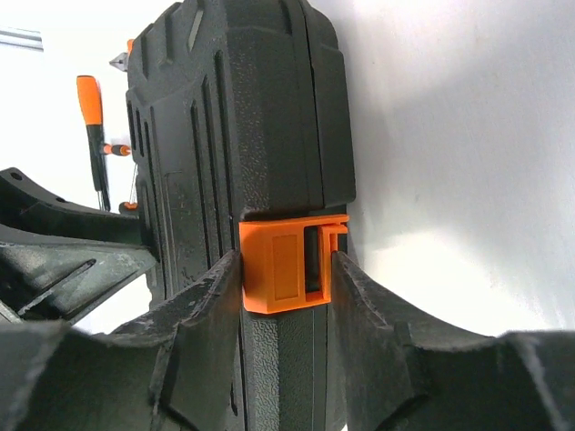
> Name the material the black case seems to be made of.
Hard plastic
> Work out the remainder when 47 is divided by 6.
5
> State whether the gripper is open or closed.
The gripper is partly closed, with its fingertips on either side of the latch.
> Distance between the orange latch at [274, 267] and the case at [261, 115] please
It comes to 5.9 centimeters.
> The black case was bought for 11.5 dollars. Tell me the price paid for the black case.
The black case cost 11.5 dollars.
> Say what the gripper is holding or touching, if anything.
The gripper is touching the orange latch on a black case.
